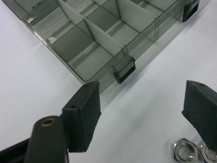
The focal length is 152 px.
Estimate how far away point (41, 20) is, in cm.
19.9
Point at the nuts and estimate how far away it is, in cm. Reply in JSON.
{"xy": [184, 152], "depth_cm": 13.9}
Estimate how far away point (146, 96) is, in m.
0.166
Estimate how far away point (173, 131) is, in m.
0.148
